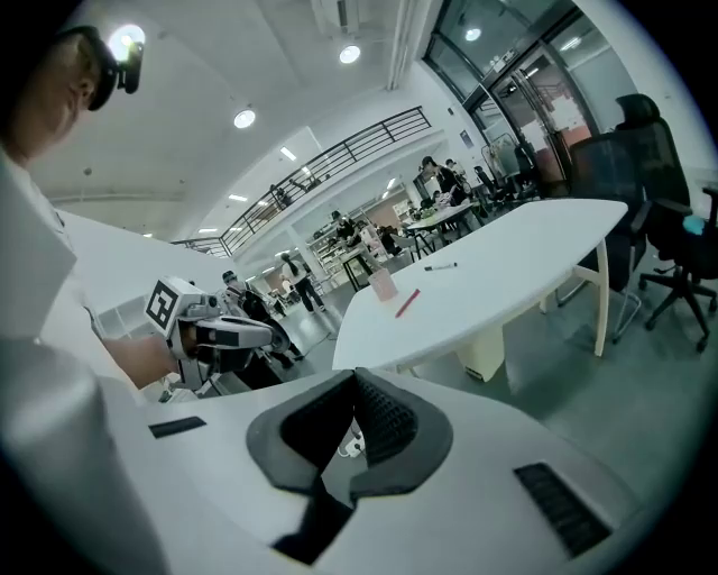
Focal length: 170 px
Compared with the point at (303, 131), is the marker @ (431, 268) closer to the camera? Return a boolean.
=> True
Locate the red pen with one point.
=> (406, 302)
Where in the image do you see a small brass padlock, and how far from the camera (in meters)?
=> Not visible.
